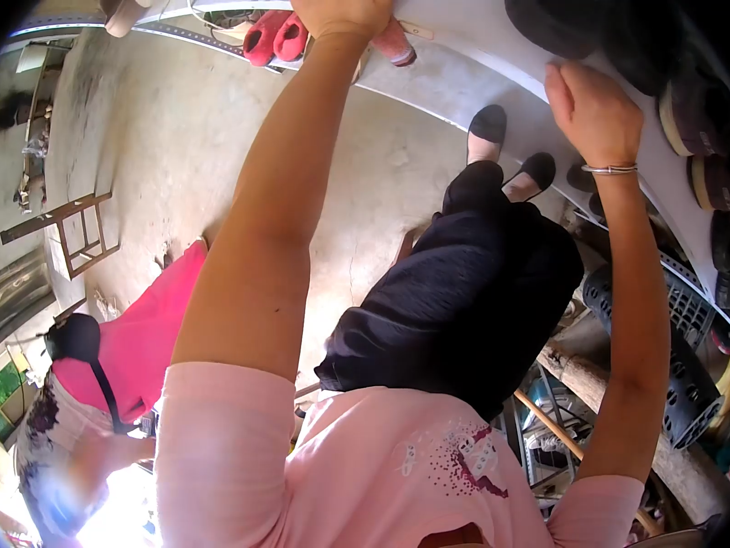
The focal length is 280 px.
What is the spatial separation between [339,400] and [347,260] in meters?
0.719

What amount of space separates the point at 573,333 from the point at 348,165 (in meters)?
1.134

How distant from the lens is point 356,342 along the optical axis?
443mm

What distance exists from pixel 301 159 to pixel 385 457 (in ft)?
0.797

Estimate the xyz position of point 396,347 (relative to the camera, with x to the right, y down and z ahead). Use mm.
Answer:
(49, 113, 424)

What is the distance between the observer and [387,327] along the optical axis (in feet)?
1.361

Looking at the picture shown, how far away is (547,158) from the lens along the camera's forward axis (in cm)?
54.7

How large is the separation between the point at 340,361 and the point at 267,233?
13.11 inches

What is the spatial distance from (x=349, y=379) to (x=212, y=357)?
33.8 centimetres

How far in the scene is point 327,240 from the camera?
1.051m

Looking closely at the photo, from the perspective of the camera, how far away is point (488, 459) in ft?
0.663

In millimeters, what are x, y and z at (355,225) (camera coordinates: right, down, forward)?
(-34, -170, 987)

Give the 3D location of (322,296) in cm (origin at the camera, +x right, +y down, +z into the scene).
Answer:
(-17.3, 9.0, 114.7)

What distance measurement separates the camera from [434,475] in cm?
17.2

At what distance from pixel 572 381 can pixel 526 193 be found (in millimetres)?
584

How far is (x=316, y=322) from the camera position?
1205 mm

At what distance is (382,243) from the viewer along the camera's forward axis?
0.986 metres

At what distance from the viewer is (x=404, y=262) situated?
0.410 meters
